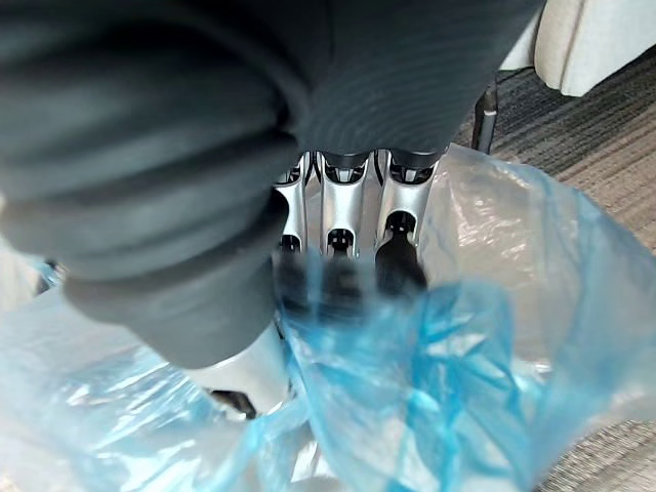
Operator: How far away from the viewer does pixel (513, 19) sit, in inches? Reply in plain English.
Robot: The camera is 2.0 inches from pixel (513, 19).
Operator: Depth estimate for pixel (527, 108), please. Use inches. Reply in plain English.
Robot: I'd estimate 23.7 inches.
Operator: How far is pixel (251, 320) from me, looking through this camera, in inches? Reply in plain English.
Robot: It's about 2.7 inches away.
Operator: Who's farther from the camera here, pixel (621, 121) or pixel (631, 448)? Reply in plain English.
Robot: The more distant is pixel (621, 121).
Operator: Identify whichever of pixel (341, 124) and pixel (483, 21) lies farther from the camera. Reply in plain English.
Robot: Pixel (341, 124) is the more distant one.
